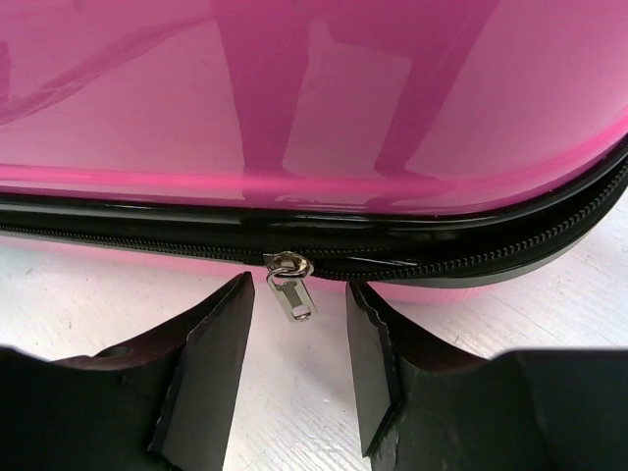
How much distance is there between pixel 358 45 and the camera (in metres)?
0.074

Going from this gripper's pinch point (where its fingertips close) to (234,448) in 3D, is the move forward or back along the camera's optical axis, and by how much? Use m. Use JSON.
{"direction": "forward", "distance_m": 0.070}

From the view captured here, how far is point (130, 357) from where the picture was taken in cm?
7.1

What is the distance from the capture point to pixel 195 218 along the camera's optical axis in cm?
12.8

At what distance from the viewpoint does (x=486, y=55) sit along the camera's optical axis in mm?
72

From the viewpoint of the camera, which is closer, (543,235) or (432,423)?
(432,423)

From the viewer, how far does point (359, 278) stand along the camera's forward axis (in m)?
0.126

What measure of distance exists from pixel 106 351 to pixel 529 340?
0.201 meters

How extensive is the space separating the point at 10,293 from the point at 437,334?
0.319 m

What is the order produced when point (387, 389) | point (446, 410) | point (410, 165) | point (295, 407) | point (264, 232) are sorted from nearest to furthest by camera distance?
point (446, 410) → point (387, 389) → point (410, 165) → point (264, 232) → point (295, 407)

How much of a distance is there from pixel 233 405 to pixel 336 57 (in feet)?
0.333

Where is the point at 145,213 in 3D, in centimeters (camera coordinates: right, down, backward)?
(-5.9, -1.0, -13.4)

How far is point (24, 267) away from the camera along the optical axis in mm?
304

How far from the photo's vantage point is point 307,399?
0.218m

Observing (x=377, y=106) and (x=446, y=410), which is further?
(x=377, y=106)

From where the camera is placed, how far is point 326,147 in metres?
0.097

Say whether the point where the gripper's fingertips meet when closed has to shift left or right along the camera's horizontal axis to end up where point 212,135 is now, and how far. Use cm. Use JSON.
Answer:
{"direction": "left", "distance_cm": 2.1}

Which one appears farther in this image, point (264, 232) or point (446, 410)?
point (264, 232)

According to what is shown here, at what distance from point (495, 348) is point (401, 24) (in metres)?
0.184

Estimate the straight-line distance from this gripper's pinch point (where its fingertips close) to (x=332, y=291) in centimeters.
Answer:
8.9

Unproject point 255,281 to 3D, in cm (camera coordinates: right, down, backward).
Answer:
(-3.8, 2.6, -25.0)

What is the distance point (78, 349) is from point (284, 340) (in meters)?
0.151

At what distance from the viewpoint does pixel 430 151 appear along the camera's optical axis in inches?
3.65

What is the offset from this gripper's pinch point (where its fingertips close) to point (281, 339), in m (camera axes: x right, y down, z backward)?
(-0.014, 0.043, -0.085)

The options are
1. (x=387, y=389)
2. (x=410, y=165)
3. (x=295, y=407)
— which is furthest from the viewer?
(x=295, y=407)

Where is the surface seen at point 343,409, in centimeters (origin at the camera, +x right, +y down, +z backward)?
(1.6, 9.3, -21.2)

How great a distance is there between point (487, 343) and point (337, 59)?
0.594ft
